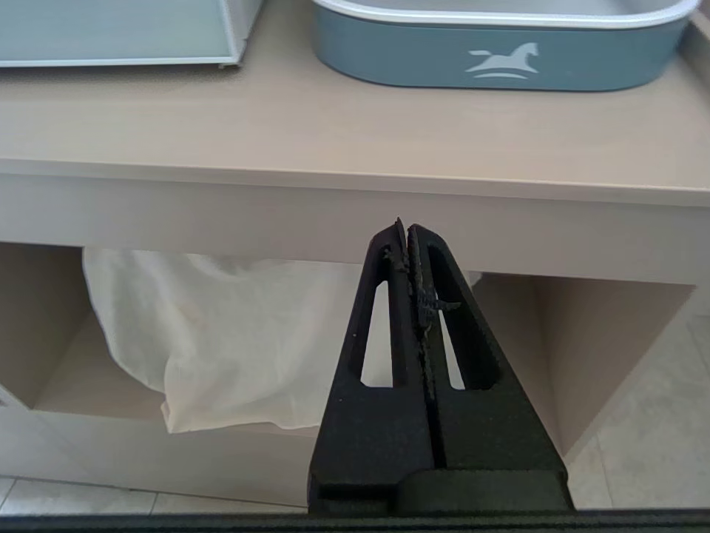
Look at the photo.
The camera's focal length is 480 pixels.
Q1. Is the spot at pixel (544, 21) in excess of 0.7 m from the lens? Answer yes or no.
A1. no

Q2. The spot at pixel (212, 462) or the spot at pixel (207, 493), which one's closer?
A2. the spot at pixel (212, 462)

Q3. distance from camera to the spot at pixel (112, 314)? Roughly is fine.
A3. 0.66 m

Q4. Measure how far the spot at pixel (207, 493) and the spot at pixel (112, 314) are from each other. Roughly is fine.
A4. 0.52 m

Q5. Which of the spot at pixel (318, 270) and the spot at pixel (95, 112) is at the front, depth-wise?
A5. the spot at pixel (95, 112)

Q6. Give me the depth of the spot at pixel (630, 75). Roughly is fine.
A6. 0.39 m

